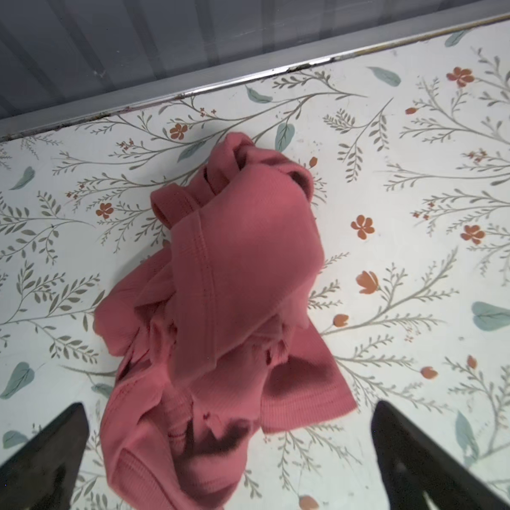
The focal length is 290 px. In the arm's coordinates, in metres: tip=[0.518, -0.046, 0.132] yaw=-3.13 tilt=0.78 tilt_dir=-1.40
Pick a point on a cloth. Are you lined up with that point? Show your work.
Cloth: at (229, 367)
Going straight down, the gripper lands at: (242, 394)
Offset right in the picture ≈ -0.006 m
Offset up in the picture ≈ 0.013 m
Picture right, in the arm's axes = (cos(yaw), sin(yaw)) = (cos(-3.13), sin(-3.13)) = (-1.000, -0.012)
Picture up, in the arm's axes = (-sin(yaw), cos(yaw)) = (0.012, -1.000)
Move = offset right · picture right + offset up · picture up = -0.006 · (-1.000, -0.012) + 0.013 · (0.012, -1.000) = (0.006, -0.013) m
Goal = tip + move = (0.518, -0.046) + (0.006, -0.013) = (0.524, -0.059) m
Length of the move = √(0.006² + (-0.013)²) = 0.014 m
Lined up (within 0.02 m)? 0.014 < 0.02, so yes
